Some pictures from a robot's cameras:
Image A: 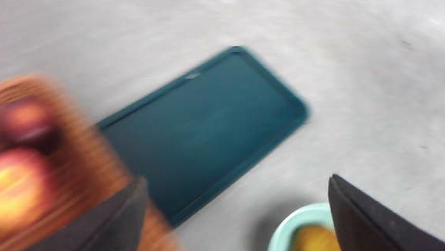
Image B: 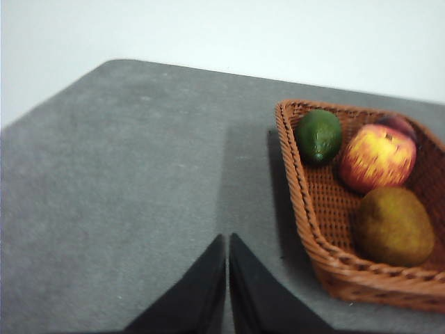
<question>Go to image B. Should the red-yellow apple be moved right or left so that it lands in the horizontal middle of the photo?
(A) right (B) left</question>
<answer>(B)</answer>
